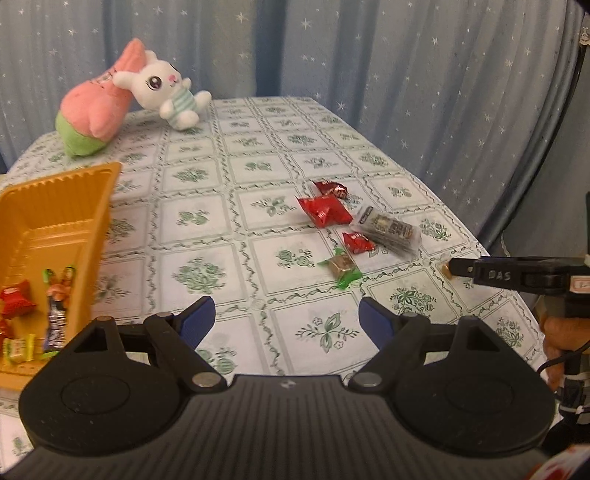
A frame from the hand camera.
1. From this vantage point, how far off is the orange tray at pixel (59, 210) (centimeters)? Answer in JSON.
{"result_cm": 26.8}
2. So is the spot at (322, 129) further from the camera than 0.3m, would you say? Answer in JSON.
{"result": true}
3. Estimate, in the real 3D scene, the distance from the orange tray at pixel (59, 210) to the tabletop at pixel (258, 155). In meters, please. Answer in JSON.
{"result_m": 0.311}
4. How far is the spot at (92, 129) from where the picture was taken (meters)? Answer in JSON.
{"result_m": 0.336}
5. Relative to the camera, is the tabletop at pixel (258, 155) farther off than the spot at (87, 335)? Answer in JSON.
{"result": true}
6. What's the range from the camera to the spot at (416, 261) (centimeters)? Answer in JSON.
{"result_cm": 29.7}
